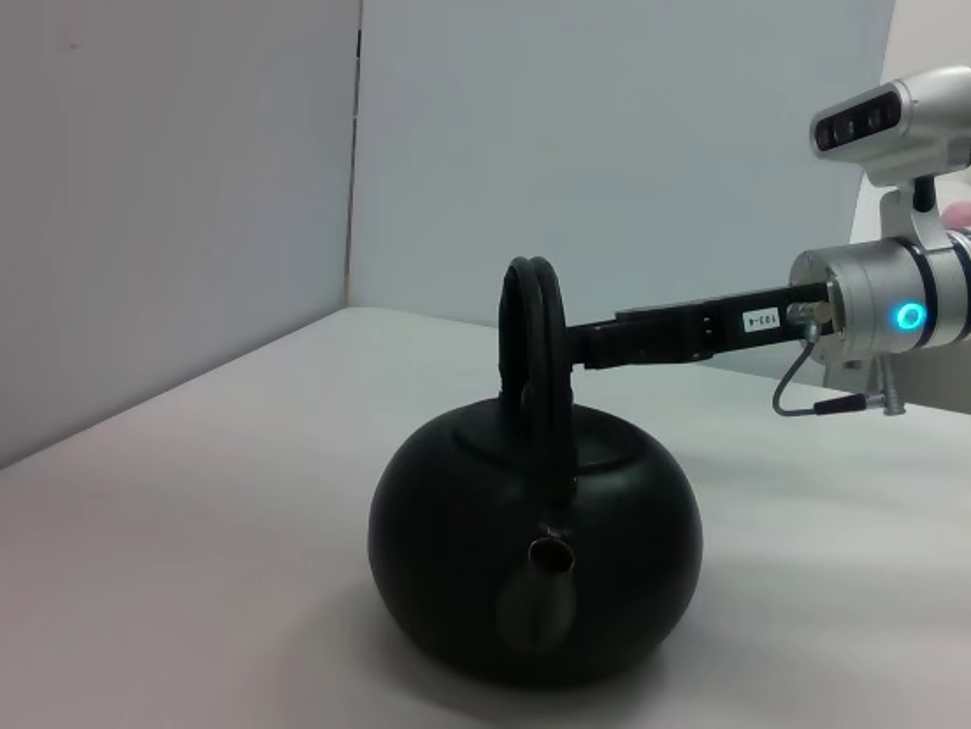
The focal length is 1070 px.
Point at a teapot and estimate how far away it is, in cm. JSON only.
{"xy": [529, 536], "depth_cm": 36.0}
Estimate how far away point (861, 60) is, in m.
0.745
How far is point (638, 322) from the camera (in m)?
0.467
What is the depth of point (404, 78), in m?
0.833
